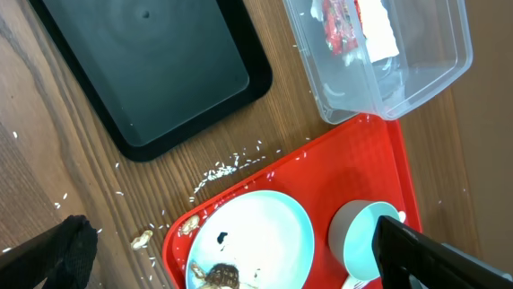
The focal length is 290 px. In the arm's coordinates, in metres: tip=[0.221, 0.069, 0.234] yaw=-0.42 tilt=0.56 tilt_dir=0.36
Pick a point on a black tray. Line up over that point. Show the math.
Black tray: at (160, 50)
Spot straight below the gripper: (140, 142)
Error right in the image ≈ 0.022 m
Error up in the image ≈ 0.101 m
Image right, in the arm's axes = (cos(yaw), sin(yaw)) = (cos(-0.42), sin(-0.42)) = (0.913, -0.408)
Image up, in the arm's axes = (-sin(yaw), cos(yaw)) = (0.408, 0.913)
Move = error right · image right + error up · image up = 0.022 · (0.913, -0.408) + 0.101 · (0.408, 0.913) = (0.061, 0.083) m
New position = tip + move = (0.221, 0.069) + (0.061, 0.083) = (0.282, 0.152) m
Length of the move = √(0.061² + 0.083²) = 0.103 m
Lined up before the move (within 0.02 m)? 0.103 ≥ 0.02, so no
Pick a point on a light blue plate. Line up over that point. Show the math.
Light blue plate: at (266, 247)
Spot straight below the gripper: (140, 142)
Error right in the image ≈ 0.160 m
Error up in the image ≈ -0.148 m
Image right, in the arm's axes = (cos(yaw), sin(yaw)) = (cos(-0.42), sin(-0.42)) = (0.913, -0.408)
Image up, in the arm's axes = (-sin(yaw), cos(yaw)) = (0.408, 0.913)
Move = error right · image right + error up · image up = 0.160 · (0.913, -0.408) + (-0.148) · (0.408, 0.913) = (0.086, -0.200) m
New position = tip + move = (0.221, 0.069) + (0.086, -0.200) = (0.307, -0.131) m
Length of the move = √(0.086² + (-0.200)²) = 0.218 m
Lined up before the move (within 0.02 m)? 0.218 ≥ 0.02, so no
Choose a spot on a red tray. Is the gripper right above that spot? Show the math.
Red tray: at (348, 167)
Spot straight below the gripper: (140, 142)
Error right in the image ≈ 0.307 m
Error up in the image ≈ -0.051 m
Image right, in the arm's axes = (cos(yaw), sin(yaw)) = (cos(-0.42), sin(-0.42)) = (0.913, -0.408)
Image up, in the arm's axes = (-sin(yaw), cos(yaw)) = (0.408, 0.913)
Move = error right · image right + error up · image up = 0.307 · (0.913, -0.408) + (-0.051) · (0.408, 0.913) = (0.259, -0.172) m
New position = tip + move = (0.221, 0.069) + (0.259, -0.172) = (0.480, -0.103) m
Length of the move = √(0.259² + (-0.172)²) = 0.311 m
Lined up (within 0.02 m)? 0.311 ≥ 0.02, so no
